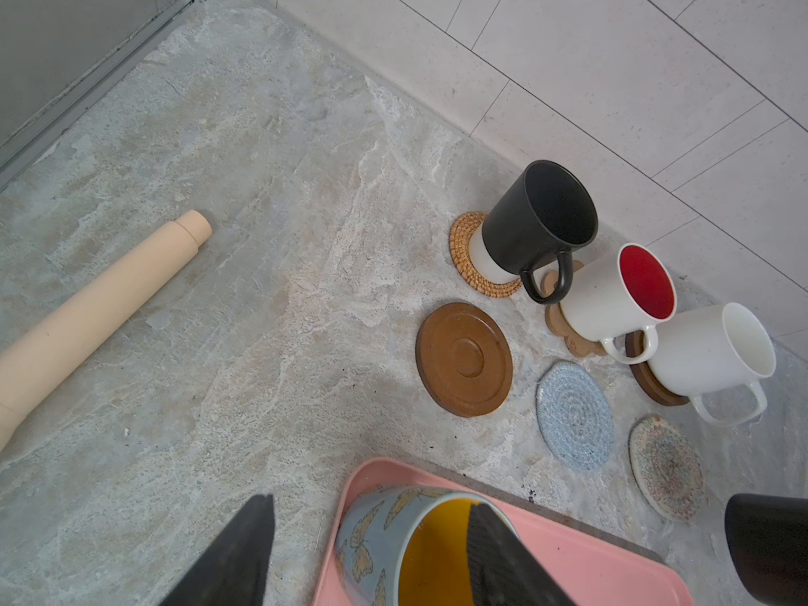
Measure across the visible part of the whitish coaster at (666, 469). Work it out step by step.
Real span ≈ 11.2 cm
Edge pixels: (631, 430), (699, 507)
Span in pixels = √((699 - 631)² + (507 - 430)²) = 103 px
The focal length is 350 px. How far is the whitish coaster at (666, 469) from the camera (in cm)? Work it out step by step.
Depth = focal length · real span / span in pixels = 350 · 11.2 / 103 = 38.1 cm
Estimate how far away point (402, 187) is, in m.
0.42
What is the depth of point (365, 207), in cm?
39.4
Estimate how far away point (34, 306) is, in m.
0.26
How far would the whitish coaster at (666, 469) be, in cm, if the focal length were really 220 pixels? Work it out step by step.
Depth = focal length · real span / span in pixels = 220 · 11.2 / 103 = 23.9 cm
